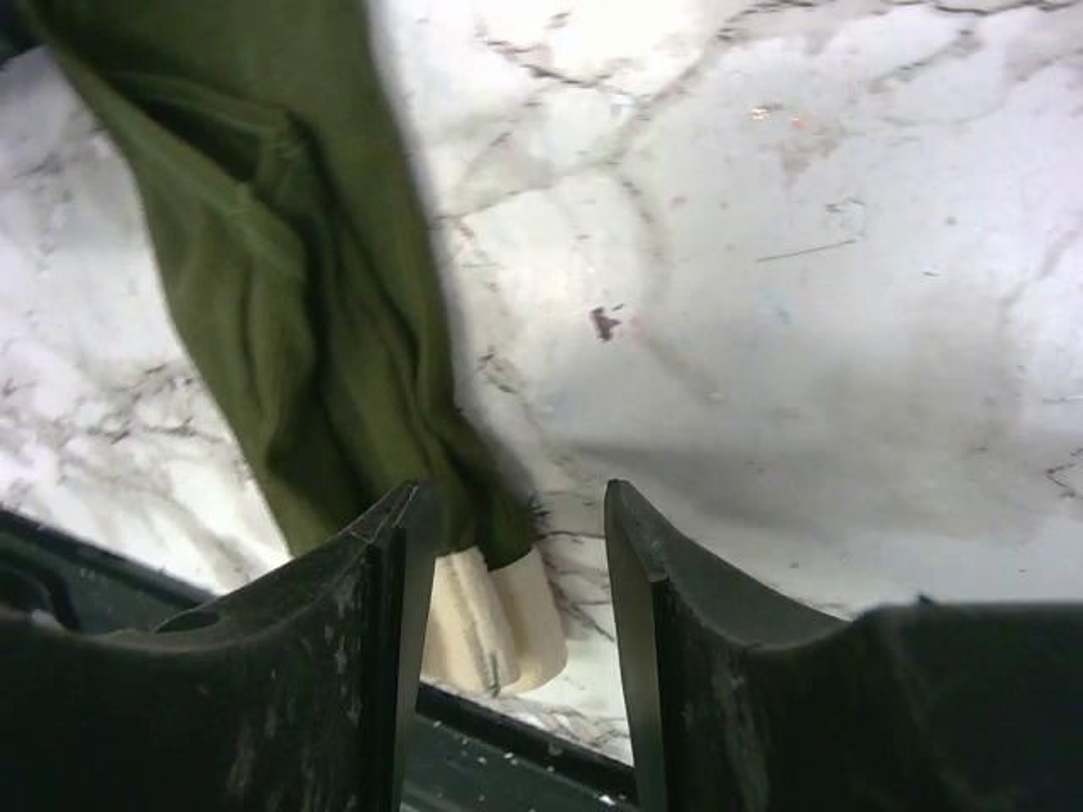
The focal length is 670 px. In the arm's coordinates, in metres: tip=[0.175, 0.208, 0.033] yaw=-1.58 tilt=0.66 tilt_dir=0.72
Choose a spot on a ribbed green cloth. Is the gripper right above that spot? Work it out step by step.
Ribbed green cloth: pixel (246, 114)
Going straight down, the gripper lands at: (566, 455)
Offset right in the picture ≈ -0.074 m
Offset up in the picture ≈ 0.081 m
Picture right, in the arm's axes = (cos(yaw), sin(yaw)) = (cos(-1.58), sin(-1.58)) = (-0.009, -1.000)
Picture up, in the arm's axes = (-sin(yaw), cos(yaw)) = (1.000, -0.009)
Move = offset right × picture right + offset up × picture up = -0.074 × (-0.009, -1.000) + 0.081 × (1.000, -0.009) = (0.082, 0.073) m
Target = tip + move = (0.175, 0.208) + (0.082, 0.073) = (0.257, 0.281) m
Distance to move = √(0.082² + 0.073²) = 0.110 m
Lined up (within 0.02 m)? 0.110 ≥ 0.02, so no
